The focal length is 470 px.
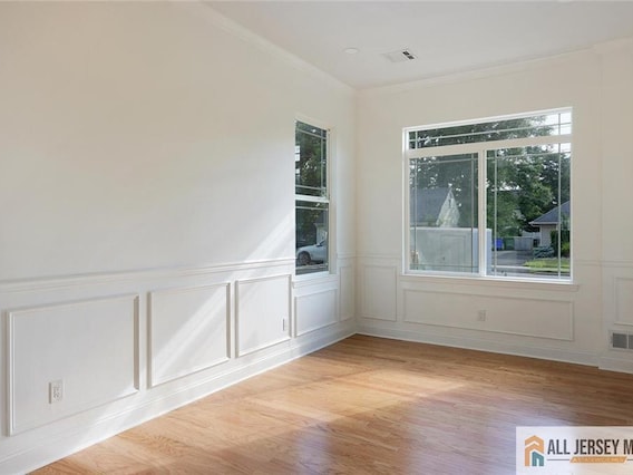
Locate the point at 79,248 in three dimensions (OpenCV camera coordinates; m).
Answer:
(-1.34, 0.06, 2.59)

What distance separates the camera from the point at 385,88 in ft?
17.4

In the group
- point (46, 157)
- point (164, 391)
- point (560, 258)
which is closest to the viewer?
point (46, 157)

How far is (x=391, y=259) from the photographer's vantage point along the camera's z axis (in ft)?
17.5

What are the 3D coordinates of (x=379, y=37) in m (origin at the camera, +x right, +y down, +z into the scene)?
(0.52, -1.67, 3.92)

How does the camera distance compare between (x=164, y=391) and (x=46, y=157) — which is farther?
(x=164, y=391)

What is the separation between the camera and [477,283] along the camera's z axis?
4887 millimetres

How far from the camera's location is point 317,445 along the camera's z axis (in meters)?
2.68

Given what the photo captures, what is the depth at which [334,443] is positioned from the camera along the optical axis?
8.89 ft

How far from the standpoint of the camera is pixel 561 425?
2970 millimetres

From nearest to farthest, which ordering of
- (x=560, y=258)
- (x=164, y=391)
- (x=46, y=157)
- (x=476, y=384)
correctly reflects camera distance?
(x=46, y=157), (x=164, y=391), (x=476, y=384), (x=560, y=258)

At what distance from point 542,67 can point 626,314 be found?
2.39m

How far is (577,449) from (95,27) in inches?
144

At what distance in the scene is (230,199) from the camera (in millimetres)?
3666

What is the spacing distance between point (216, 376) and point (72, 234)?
1.61m

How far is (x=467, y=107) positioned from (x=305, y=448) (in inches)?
149

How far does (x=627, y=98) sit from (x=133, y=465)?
4.71 metres

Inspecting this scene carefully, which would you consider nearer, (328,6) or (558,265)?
(328,6)

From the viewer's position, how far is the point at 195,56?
3363 mm

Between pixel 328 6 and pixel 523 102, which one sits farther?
pixel 523 102

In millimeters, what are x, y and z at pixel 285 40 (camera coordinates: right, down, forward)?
(-263, -1676, 3968)

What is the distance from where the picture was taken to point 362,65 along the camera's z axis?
15.0ft

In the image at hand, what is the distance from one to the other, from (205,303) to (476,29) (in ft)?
10.0
